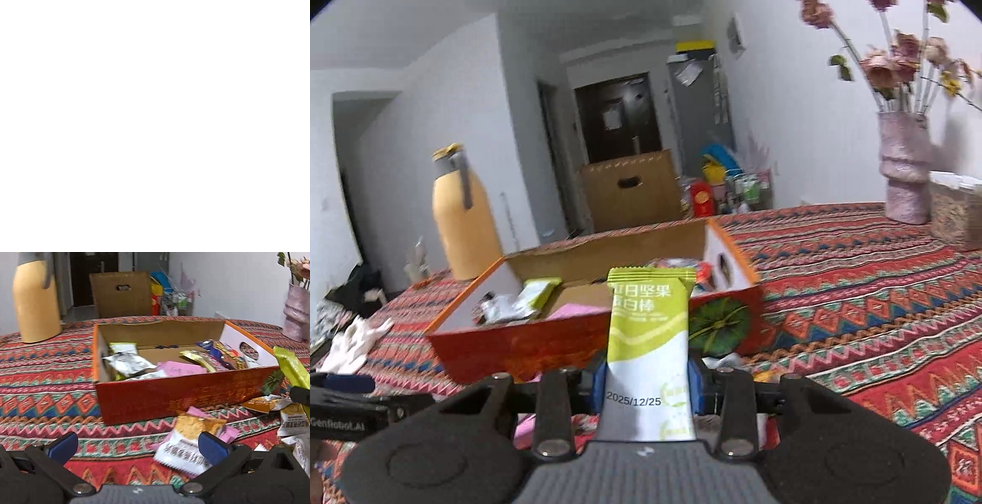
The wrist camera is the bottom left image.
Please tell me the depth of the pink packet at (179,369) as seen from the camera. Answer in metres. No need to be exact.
0.32 m
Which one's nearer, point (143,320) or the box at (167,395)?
the box at (167,395)
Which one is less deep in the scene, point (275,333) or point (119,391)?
point (119,391)
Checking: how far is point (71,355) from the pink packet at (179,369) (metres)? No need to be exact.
0.25 m
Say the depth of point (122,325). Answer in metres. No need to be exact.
0.39 m
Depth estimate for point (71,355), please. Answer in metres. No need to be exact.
0.40 m
